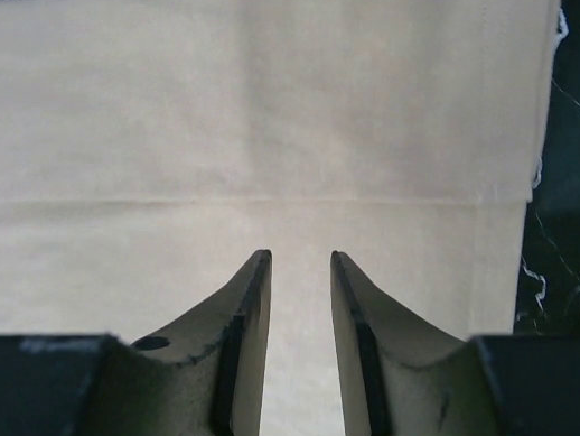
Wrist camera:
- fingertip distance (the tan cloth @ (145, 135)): 0.11 m.
